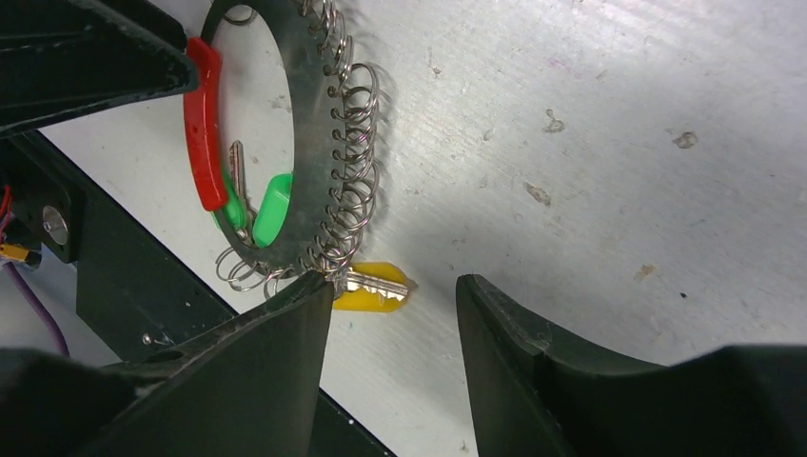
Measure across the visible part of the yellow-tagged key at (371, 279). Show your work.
Actual span ≈ 2.2 cm
Edges: (371, 263), (371, 310)
Apparent span = 310 − 263 = 47 px
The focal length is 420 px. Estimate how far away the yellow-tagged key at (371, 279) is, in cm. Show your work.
Distance from the camera = focal length × actual span / apparent span = 420 × 2.2 / 47 = 19.7 cm
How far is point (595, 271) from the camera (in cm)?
14.1
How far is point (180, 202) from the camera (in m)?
0.24
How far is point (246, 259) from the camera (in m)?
0.22
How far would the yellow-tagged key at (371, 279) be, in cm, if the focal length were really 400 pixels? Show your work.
Distance from the camera = focal length × actual span / apparent span = 400 × 2.2 / 47 = 18.7 cm
